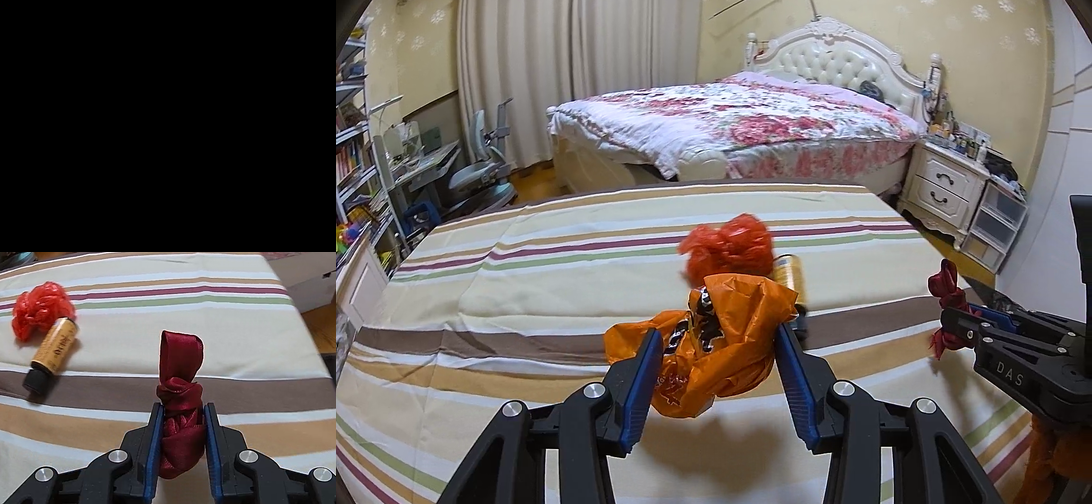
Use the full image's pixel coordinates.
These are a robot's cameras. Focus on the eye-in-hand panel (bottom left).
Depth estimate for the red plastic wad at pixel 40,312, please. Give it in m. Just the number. 0.194
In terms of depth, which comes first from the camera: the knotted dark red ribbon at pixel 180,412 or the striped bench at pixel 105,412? knotted dark red ribbon
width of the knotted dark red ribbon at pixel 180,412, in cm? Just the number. 1.9
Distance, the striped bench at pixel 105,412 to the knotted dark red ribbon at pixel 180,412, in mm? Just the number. 74
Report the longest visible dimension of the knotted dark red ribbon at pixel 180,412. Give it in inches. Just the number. 2.6
